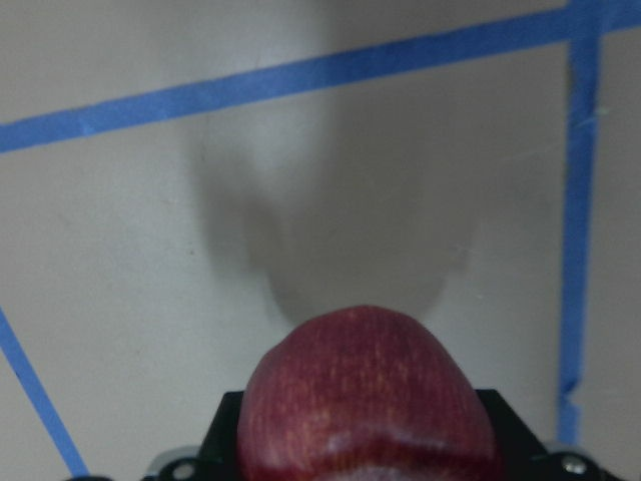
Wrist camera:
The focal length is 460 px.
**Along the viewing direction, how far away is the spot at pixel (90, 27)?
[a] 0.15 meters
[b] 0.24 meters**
[a]

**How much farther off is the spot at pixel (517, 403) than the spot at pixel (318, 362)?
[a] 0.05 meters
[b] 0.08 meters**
[b]

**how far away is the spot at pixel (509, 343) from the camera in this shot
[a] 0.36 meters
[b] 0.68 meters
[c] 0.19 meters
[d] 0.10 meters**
[c]

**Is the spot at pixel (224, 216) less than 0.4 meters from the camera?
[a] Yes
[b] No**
[a]

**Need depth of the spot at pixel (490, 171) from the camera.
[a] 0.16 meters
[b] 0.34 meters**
[a]

